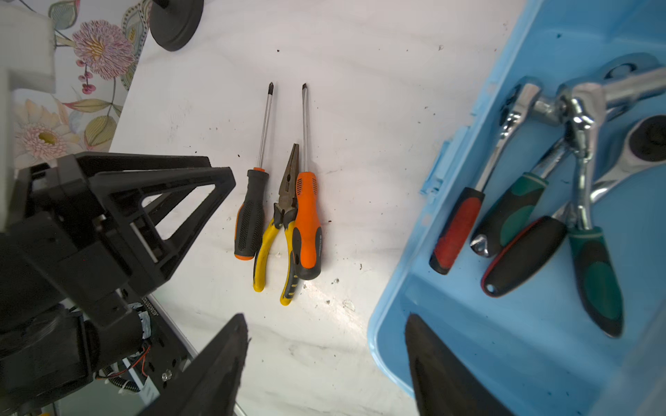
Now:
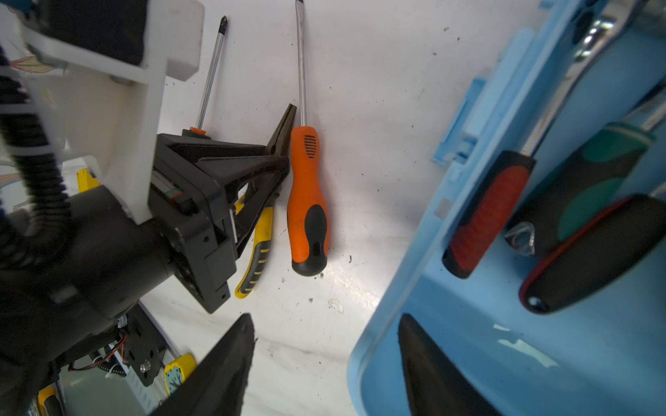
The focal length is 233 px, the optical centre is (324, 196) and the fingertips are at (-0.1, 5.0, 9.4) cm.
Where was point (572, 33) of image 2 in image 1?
[499, 119]
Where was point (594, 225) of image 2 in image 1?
[522, 236]
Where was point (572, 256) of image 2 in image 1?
[510, 255]
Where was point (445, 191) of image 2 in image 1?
[426, 214]
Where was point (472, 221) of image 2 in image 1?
[447, 234]
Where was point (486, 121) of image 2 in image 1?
[447, 170]
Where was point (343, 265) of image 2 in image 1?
[355, 272]
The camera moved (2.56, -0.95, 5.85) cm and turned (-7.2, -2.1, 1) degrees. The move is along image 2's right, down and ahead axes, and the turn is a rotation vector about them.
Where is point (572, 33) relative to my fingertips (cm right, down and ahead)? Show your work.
Same point in image 1: (499, 119)
Lens distortion: small
With the camera's turn undone = (499, 119) rotated by (7.2, 2.1, -1) degrees = (521, 79)
Parallax in x = 521 − 572 = -51 px
Pixels from centre = 521 − 324 = 197 px
Depth = (focal length × move right − pixels from centre × move ahead) ÷ parallax = (233 × 2.56 − 197 × 5.85) ÷ (-51) = (596.48 − 1152.45) ÷ (-51) = -555.97 ÷ (-51) = 10.9 cm
Right of the camera ≈ 11.7 cm
Down from the camera ≈ -7.1 cm
From the fingertips = (right, down, depth) − fingertips = (11.7, -7.1, 10.9) − (-0.1, 5.0, 9.4) = (11.8, -12.1, 1.5) cm
Would closing now pinch that exact spot? no
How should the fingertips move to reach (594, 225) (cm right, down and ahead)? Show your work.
Same point in image 1: (522, 236)
Lens distortion: small
With the camera's turn undone = (522, 236) rotated by (7.2, 2.1, -1) degrees = (535, 204)
Parallax in x = 535 − 594 = -59 px
Pixels from centre = 535 − 324 = 211 px
Depth = (focal length × move right − pixels from centre × move ahead) ÷ parallax = (233 × 2.56 − 211 × 5.85) ÷ (-59) = (596.48 − 1234.35) ÷ (-59) = -637.87 ÷ (-59) = 10.8 cm
Right of the camera = (x − centre x) × depth ÷ focal length = (594 − 324) × 10.8 ÷ 233 = 12.5 cm
Down from the camera = (y − centre y) × depth ÷ focal length = (225 − 196) × 10.8 ÷ 233 = 1.3 cm
From the fingertips = (right, down, depth) − fingertips = (12.5, 1.3, 10.8) − (-0.1, 5.0, 9.4) = (12.6, -3.7, 1.4) cm
Would closing now pinch that exact spot? no
